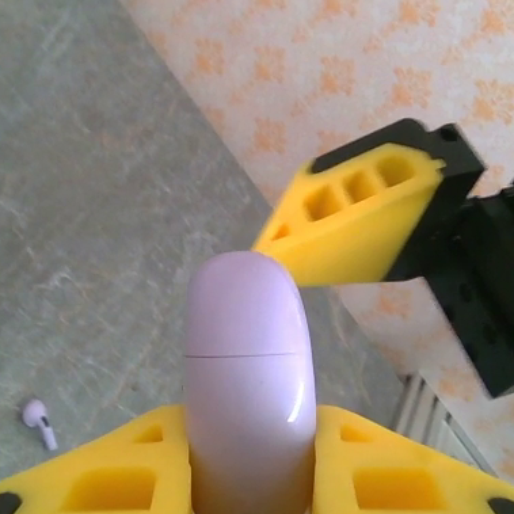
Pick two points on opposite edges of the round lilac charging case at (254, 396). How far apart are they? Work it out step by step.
True size ≈ 1.9 cm
Opposite edges: (185, 396), (315, 396)
Apparent size = 315 - 185 = 130 px
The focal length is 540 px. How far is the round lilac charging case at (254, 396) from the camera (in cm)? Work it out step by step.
Distance = focal length * true size / apparent size = 540 * 1.9 / 130 = 7.9 cm
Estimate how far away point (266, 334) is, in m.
0.077
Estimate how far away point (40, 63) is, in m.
0.537
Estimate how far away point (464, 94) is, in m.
0.616
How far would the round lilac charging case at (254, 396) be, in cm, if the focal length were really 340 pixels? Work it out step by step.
Distance = focal length * true size / apparent size = 340 * 1.9 / 130 = 5.0 cm
